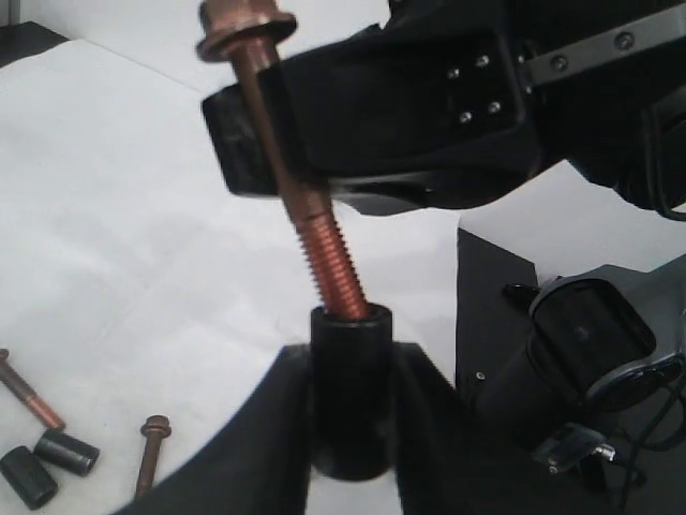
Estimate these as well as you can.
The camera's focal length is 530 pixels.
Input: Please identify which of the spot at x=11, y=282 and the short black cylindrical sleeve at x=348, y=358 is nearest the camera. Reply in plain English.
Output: Of the spot at x=11, y=282 and the short black cylindrical sleeve at x=348, y=358, the one in front from the camera's view is the short black cylindrical sleeve at x=348, y=358.
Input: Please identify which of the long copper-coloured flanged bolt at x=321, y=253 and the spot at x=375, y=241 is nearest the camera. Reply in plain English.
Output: Of the long copper-coloured flanged bolt at x=321, y=253 and the spot at x=375, y=241, the one in front from the camera's view is the long copper-coloured flanged bolt at x=321, y=253.
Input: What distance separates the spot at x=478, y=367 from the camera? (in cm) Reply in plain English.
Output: In camera coordinates, the spot at x=478, y=367 has a depth of 50.9 cm.
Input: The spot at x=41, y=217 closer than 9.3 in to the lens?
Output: no
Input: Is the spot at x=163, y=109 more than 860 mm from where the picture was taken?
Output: no
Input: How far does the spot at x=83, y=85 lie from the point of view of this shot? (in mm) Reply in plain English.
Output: From where the picture was taken, the spot at x=83, y=85 is about 641 mm away.
